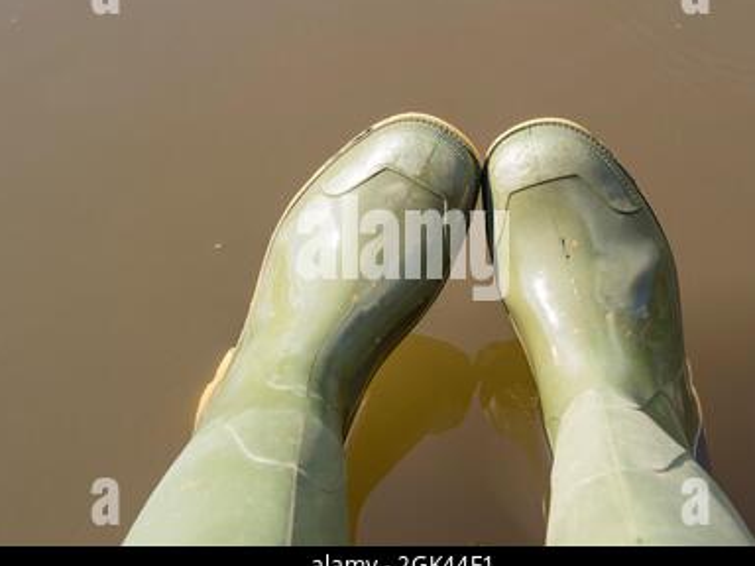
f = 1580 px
Q1. What's the camera's distance to the green rubber boot @ (x=315, y=342)? Answer in cm. A rough figure will do. Reply in plain English.
A1. 84 cm from the camera.

